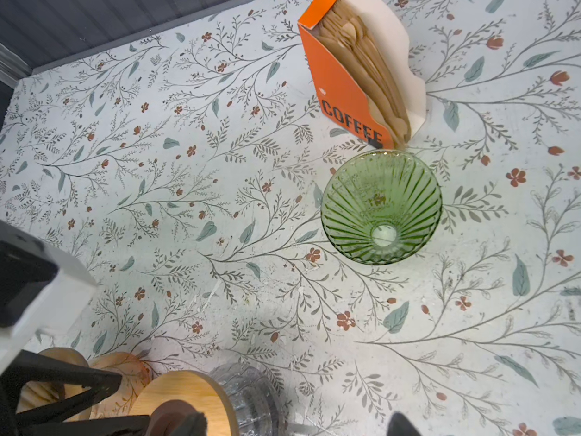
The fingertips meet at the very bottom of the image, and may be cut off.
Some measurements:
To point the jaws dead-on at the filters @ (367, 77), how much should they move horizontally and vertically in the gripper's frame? 7 centimetres right / 9 centimetres up.
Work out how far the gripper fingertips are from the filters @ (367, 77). Roughly 28 centimetres.
